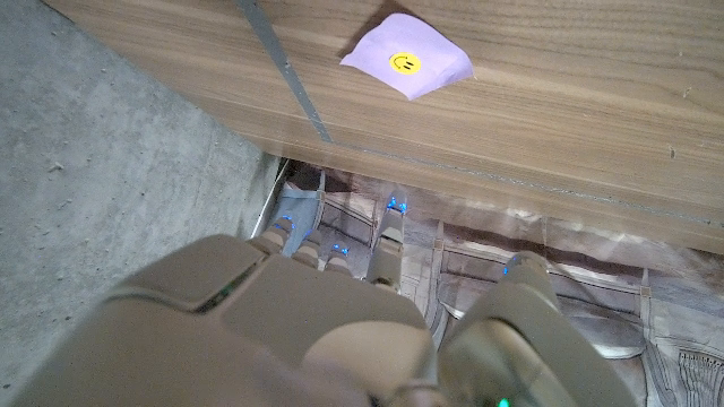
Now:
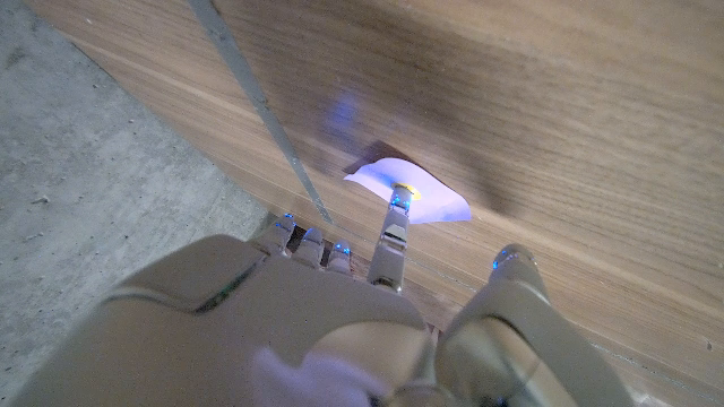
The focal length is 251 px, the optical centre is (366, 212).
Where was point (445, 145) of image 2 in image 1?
out of view
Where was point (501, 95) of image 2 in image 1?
out of view
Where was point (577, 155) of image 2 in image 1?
out of view
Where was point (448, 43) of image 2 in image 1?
out of view
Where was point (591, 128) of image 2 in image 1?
out of view
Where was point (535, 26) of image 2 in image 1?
out of view
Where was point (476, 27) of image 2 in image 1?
out of view
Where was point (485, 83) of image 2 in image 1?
out of view
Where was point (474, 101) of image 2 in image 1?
out of view
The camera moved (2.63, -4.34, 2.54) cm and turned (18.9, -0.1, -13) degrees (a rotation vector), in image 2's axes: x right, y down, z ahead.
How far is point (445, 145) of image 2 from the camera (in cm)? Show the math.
In image 1: out of view, so can't triangulate
Estimated depth ≈ 9.3 cm
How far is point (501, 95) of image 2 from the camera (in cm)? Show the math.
In image 1: out of view, so can't triangulate
Estimated depth ≈ 6.8 cm
